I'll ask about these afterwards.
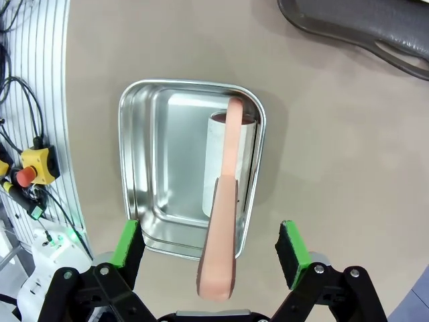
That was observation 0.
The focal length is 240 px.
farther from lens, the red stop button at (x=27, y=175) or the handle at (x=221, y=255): red stop button
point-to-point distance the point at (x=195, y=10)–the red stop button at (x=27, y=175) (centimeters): 46.2
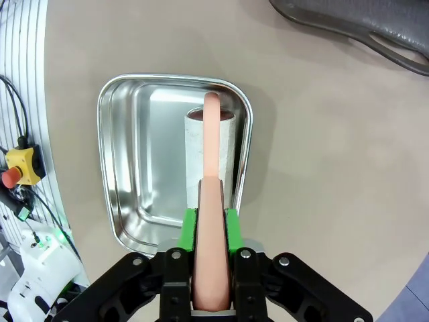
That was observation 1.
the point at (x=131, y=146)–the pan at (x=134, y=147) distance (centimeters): 0.4
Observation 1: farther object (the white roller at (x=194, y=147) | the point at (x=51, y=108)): point at (x=51, y=108)
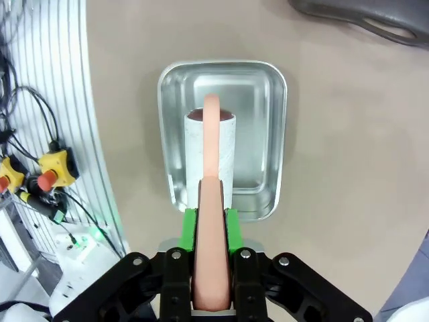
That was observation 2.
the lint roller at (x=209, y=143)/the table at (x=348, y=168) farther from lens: table
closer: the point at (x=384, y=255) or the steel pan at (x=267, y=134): steel pan at (x=267, y=134)
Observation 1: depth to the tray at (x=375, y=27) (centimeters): 17.2
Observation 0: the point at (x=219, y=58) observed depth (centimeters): 22.5
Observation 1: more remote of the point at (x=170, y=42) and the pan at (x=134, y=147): pan at (x=134, y=147)
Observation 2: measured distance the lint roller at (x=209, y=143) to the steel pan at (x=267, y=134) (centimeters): 15.2
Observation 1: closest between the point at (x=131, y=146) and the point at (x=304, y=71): point at (x=304, y=71)
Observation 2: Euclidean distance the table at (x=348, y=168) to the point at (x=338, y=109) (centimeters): 8.8
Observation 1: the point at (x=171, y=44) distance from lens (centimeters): 21.0
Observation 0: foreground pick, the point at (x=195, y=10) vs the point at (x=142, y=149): point at (x=195, y=10)
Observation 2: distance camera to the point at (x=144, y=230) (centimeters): 38.7
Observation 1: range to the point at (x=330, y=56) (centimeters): 19.7
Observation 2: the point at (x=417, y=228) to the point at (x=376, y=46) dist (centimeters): 34.5
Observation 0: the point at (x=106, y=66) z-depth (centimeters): 24.3
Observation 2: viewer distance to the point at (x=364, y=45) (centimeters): 23.5
